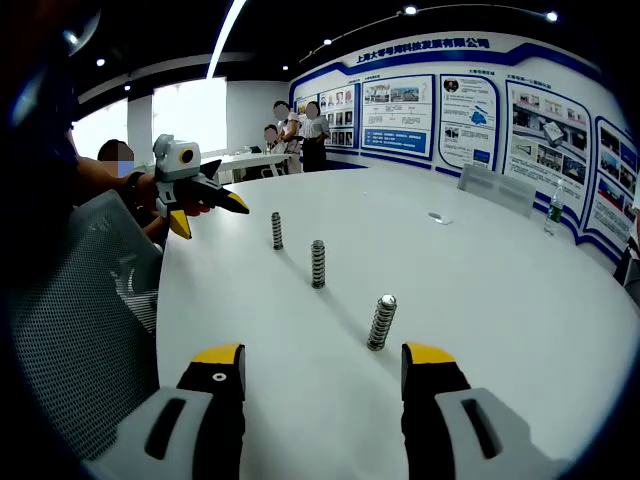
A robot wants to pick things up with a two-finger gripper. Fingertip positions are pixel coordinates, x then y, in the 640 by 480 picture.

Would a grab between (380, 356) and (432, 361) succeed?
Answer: No

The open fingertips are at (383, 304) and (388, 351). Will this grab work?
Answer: Yes

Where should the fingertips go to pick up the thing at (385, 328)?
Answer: [[363, 331], [397, 319]]

